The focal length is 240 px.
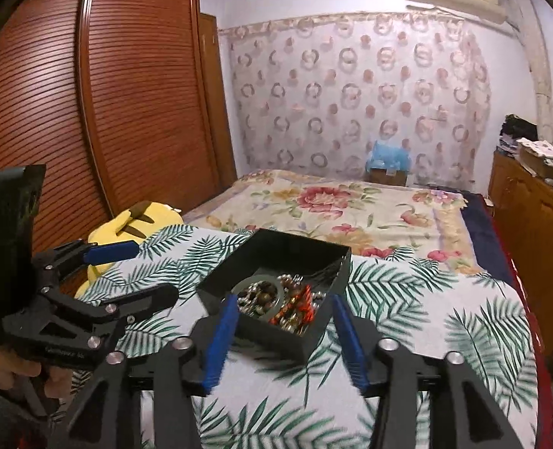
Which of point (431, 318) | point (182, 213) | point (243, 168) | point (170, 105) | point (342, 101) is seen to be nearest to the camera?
point (431, 318)

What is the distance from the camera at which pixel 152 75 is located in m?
0.837

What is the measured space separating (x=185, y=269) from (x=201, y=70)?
1253mm

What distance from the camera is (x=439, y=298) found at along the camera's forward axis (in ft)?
0.746

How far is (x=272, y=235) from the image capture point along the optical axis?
307mm

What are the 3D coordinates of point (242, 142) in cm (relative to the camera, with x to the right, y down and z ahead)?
(-34.5, -84.5, 230.3)

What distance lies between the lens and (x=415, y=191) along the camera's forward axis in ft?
3.712

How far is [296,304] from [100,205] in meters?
0.937

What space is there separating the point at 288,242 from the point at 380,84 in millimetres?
1890

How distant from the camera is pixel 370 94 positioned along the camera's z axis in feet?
5.291

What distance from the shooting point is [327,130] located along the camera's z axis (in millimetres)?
1910

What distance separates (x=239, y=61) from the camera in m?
1.864

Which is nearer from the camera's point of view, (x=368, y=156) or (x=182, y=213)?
(x=182, y=213)

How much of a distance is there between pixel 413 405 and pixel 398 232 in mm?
919

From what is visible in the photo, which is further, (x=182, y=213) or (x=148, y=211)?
(x=182, y=213)

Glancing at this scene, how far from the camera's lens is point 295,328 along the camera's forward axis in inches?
8.49

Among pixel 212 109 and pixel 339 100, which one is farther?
pixel 339 100

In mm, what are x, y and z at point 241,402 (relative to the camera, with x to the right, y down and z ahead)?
(-33, 160, 167)

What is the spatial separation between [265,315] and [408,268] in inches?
7.85

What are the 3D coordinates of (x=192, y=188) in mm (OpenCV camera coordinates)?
(-461, -200, 1236)

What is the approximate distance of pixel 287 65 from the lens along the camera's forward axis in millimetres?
1738

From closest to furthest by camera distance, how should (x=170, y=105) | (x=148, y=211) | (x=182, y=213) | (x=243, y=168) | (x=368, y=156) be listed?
(x=148, y=211)
(x=170, y=105)
(x=182, y=213)
(x=368, y=156)
(x=243, y=168)

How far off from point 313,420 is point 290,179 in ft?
4.440
